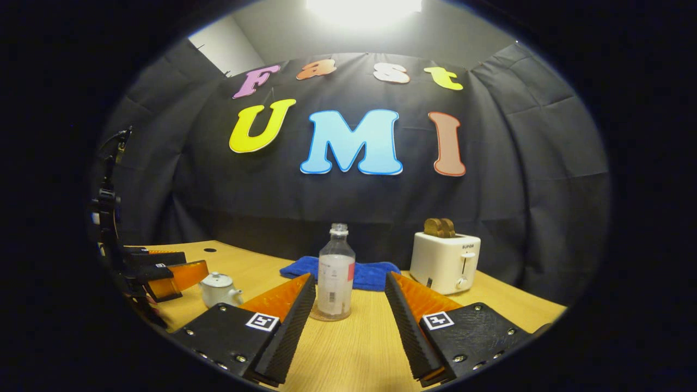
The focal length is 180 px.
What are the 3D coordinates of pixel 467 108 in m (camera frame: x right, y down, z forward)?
(0.513, -0.456, 0.532)

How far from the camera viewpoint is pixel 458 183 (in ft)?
1.70

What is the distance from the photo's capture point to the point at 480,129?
51.5 cm

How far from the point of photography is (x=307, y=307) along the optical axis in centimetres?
10.3

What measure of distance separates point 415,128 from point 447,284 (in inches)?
22.32

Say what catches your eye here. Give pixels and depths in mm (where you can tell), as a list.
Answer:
- teapot (219, 290): 184 mm
- clear uncapped water bottle (336, 279)
- white toaster (445, 261): 322 mm
- round coaster (326, 316): 251 mm

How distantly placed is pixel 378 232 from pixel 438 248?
0.731 feet

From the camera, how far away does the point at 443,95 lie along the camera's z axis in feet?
1.82

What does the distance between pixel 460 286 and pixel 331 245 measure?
318 millimetres

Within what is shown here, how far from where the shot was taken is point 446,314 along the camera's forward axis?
62 millimetres

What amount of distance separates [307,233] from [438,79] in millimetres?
973

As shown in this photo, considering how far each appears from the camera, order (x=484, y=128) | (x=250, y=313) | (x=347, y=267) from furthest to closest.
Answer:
(x=484, y=128) > (x=347, y=267) > (x=250, y=313)

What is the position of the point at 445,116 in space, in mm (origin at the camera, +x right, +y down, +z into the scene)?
(377, -380, 544)

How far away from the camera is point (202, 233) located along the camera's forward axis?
0.63 meters

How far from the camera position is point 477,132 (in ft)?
1.70

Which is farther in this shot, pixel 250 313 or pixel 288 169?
pixel 288 169

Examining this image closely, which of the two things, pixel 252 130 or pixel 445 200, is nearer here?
pixel 445 200

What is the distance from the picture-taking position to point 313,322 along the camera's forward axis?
0.24m
